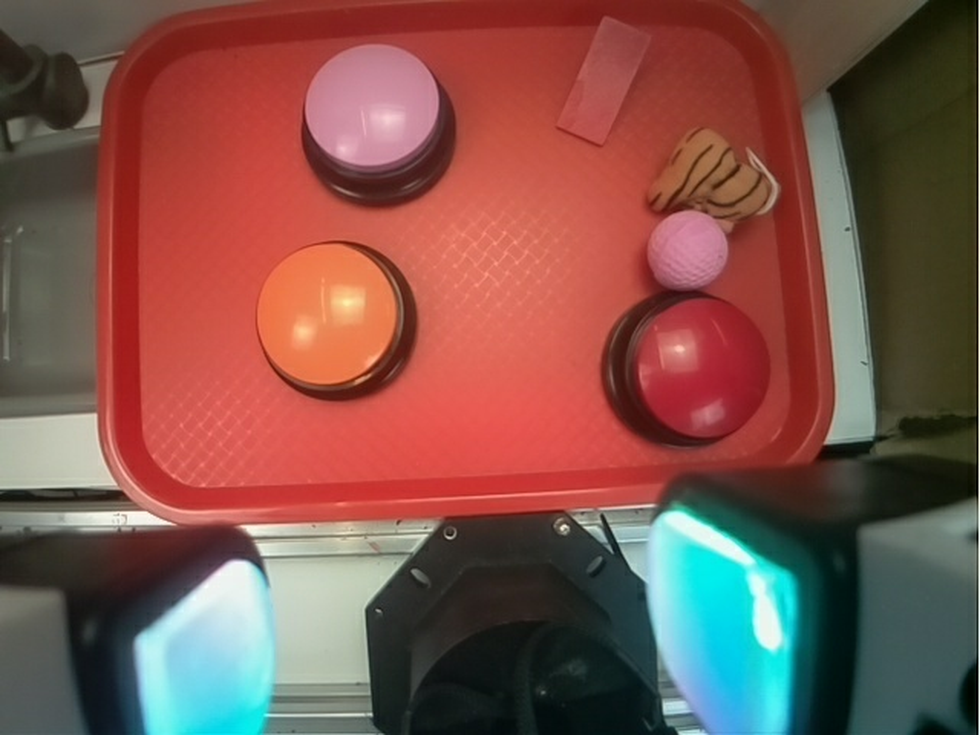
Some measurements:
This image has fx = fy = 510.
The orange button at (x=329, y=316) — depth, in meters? 0.256
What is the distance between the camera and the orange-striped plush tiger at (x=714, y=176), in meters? 0.259
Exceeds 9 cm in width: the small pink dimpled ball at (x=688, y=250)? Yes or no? no
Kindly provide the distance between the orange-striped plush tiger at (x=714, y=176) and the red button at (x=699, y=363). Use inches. 3.9
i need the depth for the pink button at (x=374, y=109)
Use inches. 10.1
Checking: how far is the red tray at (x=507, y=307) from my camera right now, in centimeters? 28.9
